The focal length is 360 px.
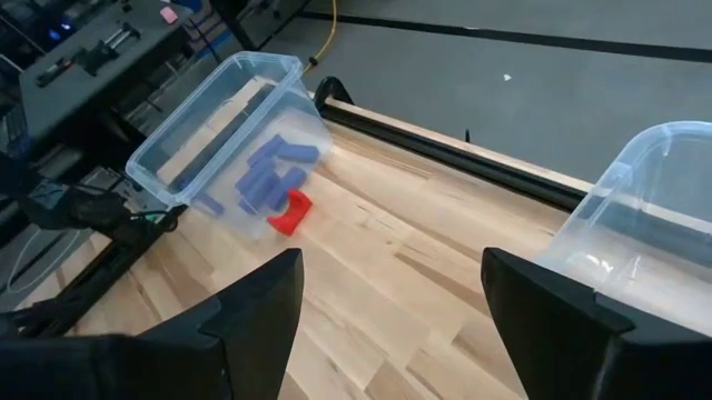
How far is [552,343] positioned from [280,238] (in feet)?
1.571

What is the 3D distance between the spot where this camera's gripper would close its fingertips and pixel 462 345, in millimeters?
286

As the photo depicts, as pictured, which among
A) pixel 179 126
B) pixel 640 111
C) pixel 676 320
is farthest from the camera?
pixel 640 111

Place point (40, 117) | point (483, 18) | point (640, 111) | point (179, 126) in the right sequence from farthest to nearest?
point (483, 18), point (640, 111), point (40, 117), point (179, 126)

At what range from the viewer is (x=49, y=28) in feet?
8.727

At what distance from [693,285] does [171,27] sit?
1028mm

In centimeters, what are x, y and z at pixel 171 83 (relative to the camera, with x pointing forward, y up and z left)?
(294.5, 95.7, 156.9)

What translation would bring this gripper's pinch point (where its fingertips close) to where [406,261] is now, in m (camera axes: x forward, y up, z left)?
(0.318, -0.054, -0.041)

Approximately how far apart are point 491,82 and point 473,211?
1.516m

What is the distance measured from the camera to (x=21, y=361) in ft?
0.116

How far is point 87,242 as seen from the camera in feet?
2.370

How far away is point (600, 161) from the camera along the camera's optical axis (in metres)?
1.309

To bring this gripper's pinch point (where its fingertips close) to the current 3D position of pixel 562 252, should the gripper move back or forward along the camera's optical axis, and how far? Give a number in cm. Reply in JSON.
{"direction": "forward", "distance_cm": 11.3}

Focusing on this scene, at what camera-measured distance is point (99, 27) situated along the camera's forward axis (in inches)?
42.03

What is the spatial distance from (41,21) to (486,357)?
11.988ft

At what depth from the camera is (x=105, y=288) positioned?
1.996 feet

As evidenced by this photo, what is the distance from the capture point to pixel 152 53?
2.758ft

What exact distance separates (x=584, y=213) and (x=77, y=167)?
104.3 centimetres

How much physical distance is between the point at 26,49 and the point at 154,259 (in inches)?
122.63

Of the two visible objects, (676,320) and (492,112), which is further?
(492,112)

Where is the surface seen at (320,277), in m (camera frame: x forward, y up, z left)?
(0.461, -0.098, 0.054)

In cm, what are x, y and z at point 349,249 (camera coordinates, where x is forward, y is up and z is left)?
(46.7, -6.3, 1.7)

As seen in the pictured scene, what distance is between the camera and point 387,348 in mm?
378

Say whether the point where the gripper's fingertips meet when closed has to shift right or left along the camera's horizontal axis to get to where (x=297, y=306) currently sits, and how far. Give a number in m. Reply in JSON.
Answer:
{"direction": "left", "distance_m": 0.029}

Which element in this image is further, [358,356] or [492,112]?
[492,112]

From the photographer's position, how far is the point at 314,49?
2610 millimetres
